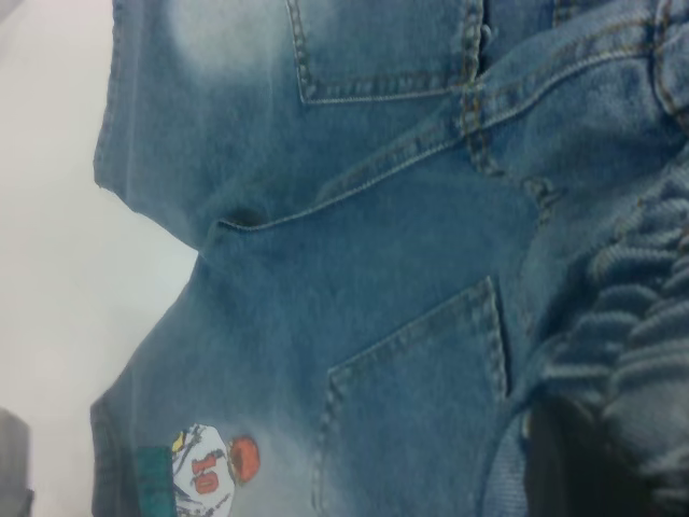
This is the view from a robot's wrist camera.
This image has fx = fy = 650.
What is the distance between the spot at pixel (124, 151) and the spot at pixel (72, 414), measured point to point in centimetres? A rough figure will do.

Roughly 25 cm.

How far back from the spot at pixel (643, 106) is the spot at pixel (52, 294) along the optical axis in centimetres? A rough figure will do.

Roughly 43 cm.

For this image, determine the depth of the spot at pixel (72, 414). Give it in centimetres. A rough figure will do.

Roughly 57 cm.

Looking at this photo, is the spot at pixel (29, 269) farther from the camera than the spot at pixel (124, 151)?

Yes.

Tell me how far into the scene the spot at pixel (142, 159) sits, measured from the camera. Give it in centimetres. A rough figure will do.

Roughly 44 cm.

From the camera's point of view, is the spot at pixel (115, 122) more than 30 cm away?

Yes.

How far off is the spot at pixel (52, 294) from the spot at pixel (115, 122) in centimetres? A rough figure will do.

Roughly 21 cm.

